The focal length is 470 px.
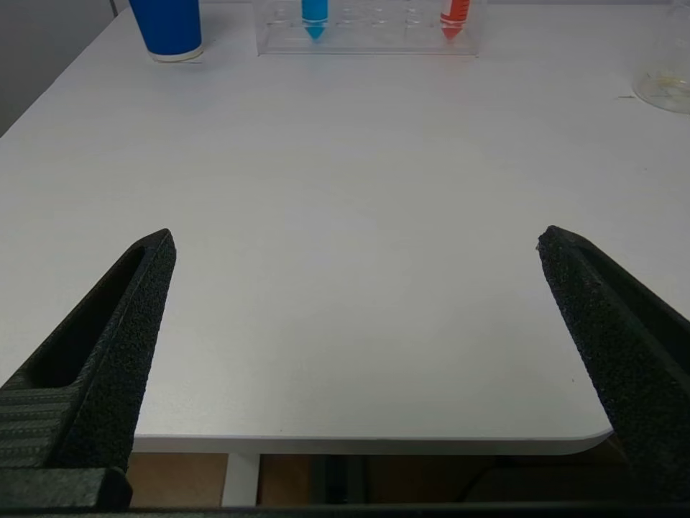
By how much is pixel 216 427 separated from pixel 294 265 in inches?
4.23

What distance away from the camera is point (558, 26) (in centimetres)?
57.4

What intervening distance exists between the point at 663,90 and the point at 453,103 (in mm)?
201

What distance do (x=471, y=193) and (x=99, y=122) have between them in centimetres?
32.0

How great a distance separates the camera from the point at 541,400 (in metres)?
0.228

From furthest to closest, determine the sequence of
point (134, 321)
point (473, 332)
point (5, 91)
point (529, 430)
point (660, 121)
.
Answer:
1. point (5, 91)
2. point (660, 121)
3. point (473, 332)
4. point (529, 430)
5. point (134, 321)

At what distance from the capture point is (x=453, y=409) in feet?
0.735

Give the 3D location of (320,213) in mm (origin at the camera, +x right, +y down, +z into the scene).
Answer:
(-17, -31, 319)

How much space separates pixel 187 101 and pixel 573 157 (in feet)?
1.112

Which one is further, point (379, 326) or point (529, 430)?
point (379, 326)

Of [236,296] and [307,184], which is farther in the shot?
[307,184]

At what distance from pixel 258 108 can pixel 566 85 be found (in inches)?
11.90

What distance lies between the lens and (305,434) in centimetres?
21.3

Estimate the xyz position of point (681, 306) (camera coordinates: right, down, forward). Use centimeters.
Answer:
(19.2, 2.7, 27.1)

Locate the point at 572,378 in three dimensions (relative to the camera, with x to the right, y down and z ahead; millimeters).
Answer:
(114, 60, 236)

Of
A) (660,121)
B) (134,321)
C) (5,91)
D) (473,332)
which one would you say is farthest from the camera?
(5,91)

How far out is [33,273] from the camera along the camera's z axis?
0.276m

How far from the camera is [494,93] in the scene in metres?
0.446

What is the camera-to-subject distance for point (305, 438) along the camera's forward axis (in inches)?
8.37

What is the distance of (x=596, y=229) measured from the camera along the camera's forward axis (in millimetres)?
314

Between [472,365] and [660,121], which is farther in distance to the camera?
[660,121]

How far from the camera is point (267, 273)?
0.280 m

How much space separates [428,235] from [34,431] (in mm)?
264
